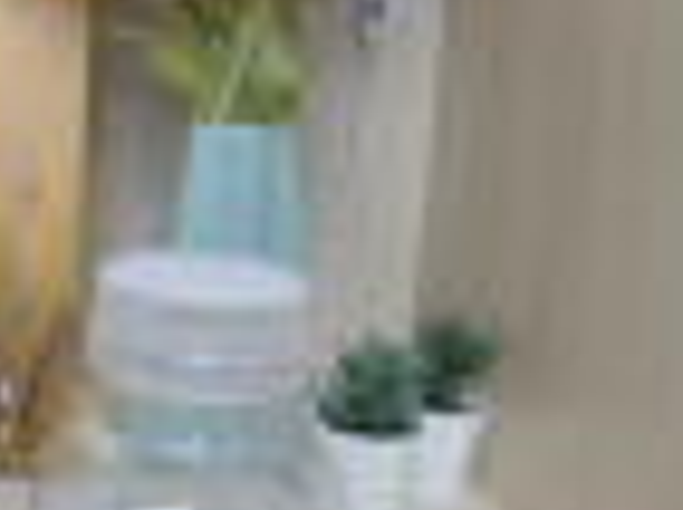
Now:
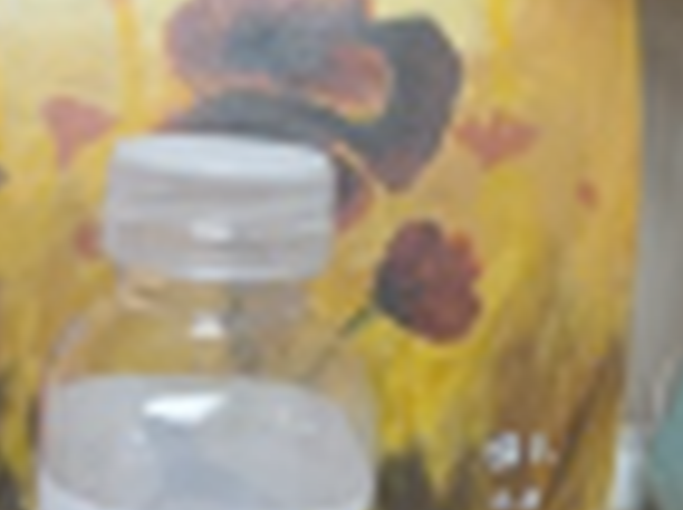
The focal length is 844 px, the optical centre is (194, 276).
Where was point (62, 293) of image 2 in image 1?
out of view
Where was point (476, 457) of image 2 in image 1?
out of view
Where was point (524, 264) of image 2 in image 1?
out of view
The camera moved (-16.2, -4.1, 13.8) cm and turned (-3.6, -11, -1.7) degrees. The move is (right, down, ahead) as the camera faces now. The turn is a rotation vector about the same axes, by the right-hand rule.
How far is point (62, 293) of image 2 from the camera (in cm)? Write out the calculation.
Match in image 1: out of view, so can't triangulate
Depth by eye ≈ 33.0 cm
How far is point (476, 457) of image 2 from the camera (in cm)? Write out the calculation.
Match in image 1: out of view, so can't triangulate
Depth by eye ≈ 33.3 cm
